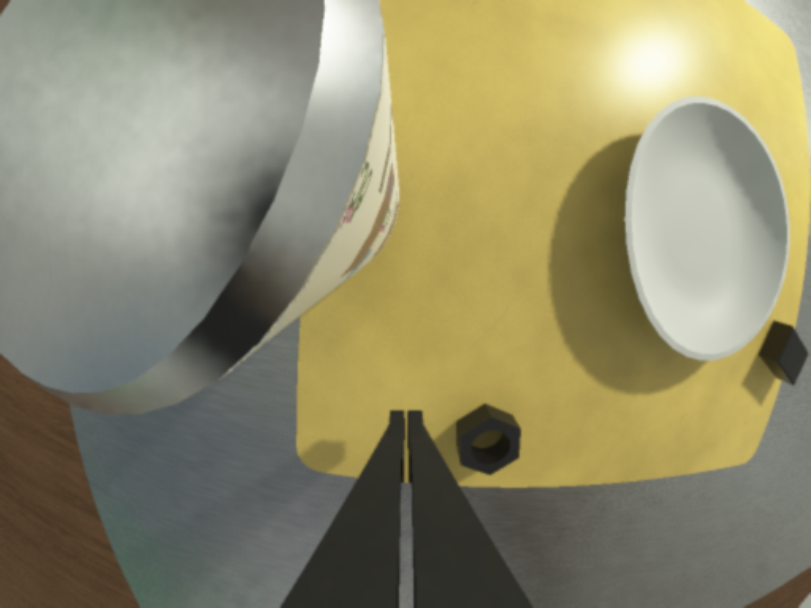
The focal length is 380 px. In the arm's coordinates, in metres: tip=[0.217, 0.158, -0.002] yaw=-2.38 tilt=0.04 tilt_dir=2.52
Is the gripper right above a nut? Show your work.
Nut: at (490, 453)
Going straight down, the gripper lands at: (405, 390)
Gap right in the picture ≈ 0.037 m
Gap up in the picture ≈ -0.030 m
Picture right, in the arm's axes = (cos(yaw), sin(yaw)) = (cos(-2.38), sin(-2.38)) = (-0.724, -0.690)
Picture up, in the arm's axes = (-sin(yaw), cos(yaw)) = (0.690, -0.724)
Move = gap right * picture right + gap up * picture up = 0.037 * (-0.724, -0.690) + (-0.030) * (0.690, -0.724) = (-0.047, -0.004) m
Goal = tip + move = (0.217, 0.158) + (-0.047, -0.004) = (0.170, 0.154) m
Length of the move = sqrt((-0.047)^2 + (-0.004)^2) = 0.047 m
Lined up (within 0.02 m)? 0.047 >= 0.02, so no
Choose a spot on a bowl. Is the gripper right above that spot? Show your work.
Bowl: at (705, 228)
Going straight down, the gripper lands at: (405, 390)
Gap right in the picture ≈ 0.145 m
Gap up in the picture ≈ 0.074 m
Picture right, in the arm's axes = (cos(yaw), sin(yaw)) = (cos(-2.38), sin(-2.38)) = (-0.724, -0.690)
Picture up, in the arm's axes = (-sin(yaw), cos(yaw)) = (0.690, -0.724)
Move = gap right * picture right + gap up * picture up = 0.145 * (-0.724, -0.690) + 0.074 * (0.690, -0.724) = (-0.054, -0.154) m
Goal = tip + move = (0.217, 0.158) + (-0.054, -0.154) = (0.163, 0.004) m
Length of the move = sqrt((-0.054)^2 + (-0.154)^2) = 0.163 m
Lined up (within 0.02 m)? 0.163 >= 0.02, so no
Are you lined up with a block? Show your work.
Block: at (783, 352)
Going straight down, the gripper lands at: (405, 390)
Gap right in the picture ≈ 0.215 m
Gap up in the picture ≈ 0.011 m
Picture right, in the arm's axes = (cos(yaw), sin(yaw)) = (cos(-2.38), sin(-2.38)) = (-0.724, -0.690)
Picture up, in the arm's axes = (-sin(yaw), cos(yaw)) = (0.690, -0.724)
Move = gap right * picture right + gap up * picture up = 0.215 * (-0.724, -0.690) + 0.011 * (0.690, -0.724) = (-0.148, -0.156) m
Goal = tip + move = (0.217, 0.158) + (-0.148, -0.156) = (0.069, 0.002) m
Length of the move = sqrt((-0.148)^2 + (-0.156)^2) = 0.215 m
Lined up (within 0.02 m)? 0.215 >= 0.02, so no
